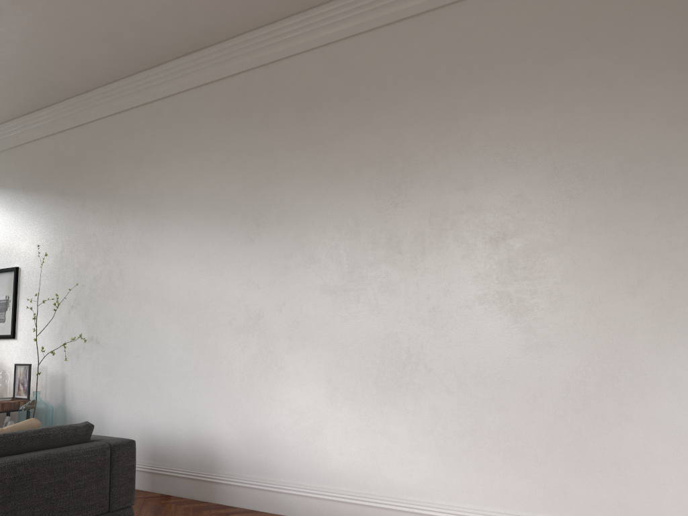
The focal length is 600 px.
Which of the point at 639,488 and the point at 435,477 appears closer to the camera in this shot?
the point at 639,488

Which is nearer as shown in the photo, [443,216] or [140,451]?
[443,216]

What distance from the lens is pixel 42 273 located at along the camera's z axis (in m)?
6.54

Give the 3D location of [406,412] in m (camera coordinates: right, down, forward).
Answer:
(0.43, 0.97, 4.09)

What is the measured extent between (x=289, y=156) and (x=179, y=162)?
1.29 metres

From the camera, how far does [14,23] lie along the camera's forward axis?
16.4 ft

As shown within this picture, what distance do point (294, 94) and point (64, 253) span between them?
10.6ft

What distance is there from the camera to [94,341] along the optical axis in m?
5.96

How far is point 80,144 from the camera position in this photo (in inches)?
251

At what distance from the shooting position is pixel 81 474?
3.80 m

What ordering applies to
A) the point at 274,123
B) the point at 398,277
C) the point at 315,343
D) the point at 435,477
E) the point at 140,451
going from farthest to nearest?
the point at 140,451, the point at 274,123, the point at 315,343, the point at 398,277, the point at 435,477

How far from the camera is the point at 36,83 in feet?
20.2

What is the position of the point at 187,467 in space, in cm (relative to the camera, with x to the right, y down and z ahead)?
(-134, 169, 513)

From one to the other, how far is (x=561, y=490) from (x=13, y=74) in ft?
20.1

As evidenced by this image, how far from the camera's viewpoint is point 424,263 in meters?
4.12

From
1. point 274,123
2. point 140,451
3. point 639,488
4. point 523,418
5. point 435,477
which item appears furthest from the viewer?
point 140,451

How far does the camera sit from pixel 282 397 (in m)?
4.66

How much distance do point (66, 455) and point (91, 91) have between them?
414 cm

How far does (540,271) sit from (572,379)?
0.67m

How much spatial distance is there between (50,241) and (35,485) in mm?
3649

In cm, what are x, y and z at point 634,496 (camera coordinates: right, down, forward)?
(162, 126, 331)

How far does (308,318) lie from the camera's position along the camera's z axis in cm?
459

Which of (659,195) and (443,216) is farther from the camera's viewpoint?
(443,216)
